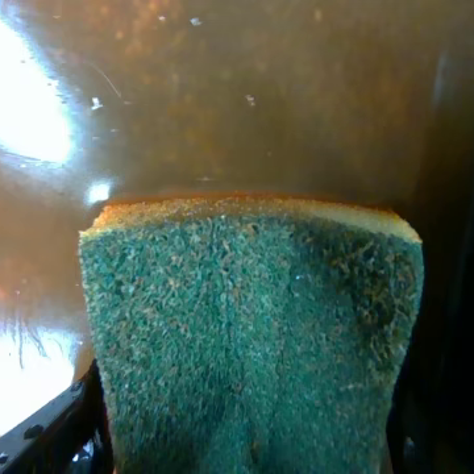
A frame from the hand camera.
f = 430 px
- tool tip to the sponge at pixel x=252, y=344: 18 mm
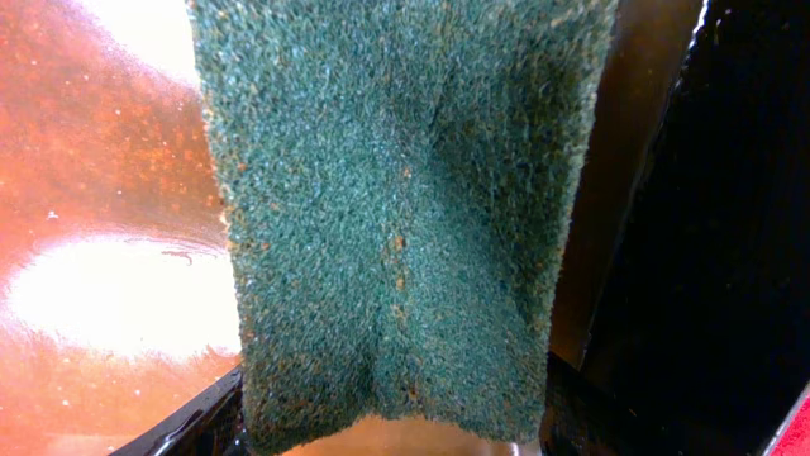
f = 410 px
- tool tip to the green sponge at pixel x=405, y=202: 43 mm
